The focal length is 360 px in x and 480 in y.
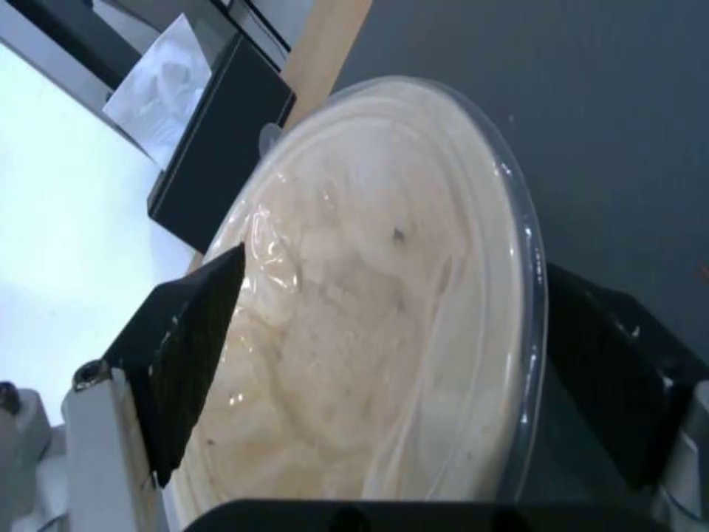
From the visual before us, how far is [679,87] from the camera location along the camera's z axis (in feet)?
0.424

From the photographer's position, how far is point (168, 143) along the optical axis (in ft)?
1.486

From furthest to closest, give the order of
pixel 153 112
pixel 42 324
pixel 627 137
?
pixel 42 324
pixel 153 112
pixel 627 137

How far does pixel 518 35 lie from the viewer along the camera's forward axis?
0.659 feet

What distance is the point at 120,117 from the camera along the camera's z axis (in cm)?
42.2

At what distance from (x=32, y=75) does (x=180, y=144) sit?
0.243m

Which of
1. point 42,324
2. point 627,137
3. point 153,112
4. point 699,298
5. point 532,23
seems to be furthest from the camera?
point 42,324

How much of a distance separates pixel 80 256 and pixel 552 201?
0.628 m

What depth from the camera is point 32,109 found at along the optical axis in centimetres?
48.3

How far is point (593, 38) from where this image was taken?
164mm

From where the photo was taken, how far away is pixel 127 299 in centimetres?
57.7

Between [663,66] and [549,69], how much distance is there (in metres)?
0.048

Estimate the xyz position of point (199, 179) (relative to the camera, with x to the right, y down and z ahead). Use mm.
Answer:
(-185, -79, 431)

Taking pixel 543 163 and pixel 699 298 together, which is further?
pixel 543 163

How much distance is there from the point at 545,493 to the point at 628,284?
0.059m

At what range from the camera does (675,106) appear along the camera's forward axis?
0.421ft

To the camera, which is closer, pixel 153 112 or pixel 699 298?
pixel 699 298

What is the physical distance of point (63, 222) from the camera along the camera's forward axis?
0.520m

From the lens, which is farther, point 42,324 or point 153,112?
point 42,324

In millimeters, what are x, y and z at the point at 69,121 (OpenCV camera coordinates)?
(-401, -154, 503)

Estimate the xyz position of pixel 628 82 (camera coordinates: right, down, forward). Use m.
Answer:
(0.112, -0.056, 0.144)

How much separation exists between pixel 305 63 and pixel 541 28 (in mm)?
378

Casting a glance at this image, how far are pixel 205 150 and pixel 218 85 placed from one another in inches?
2.32
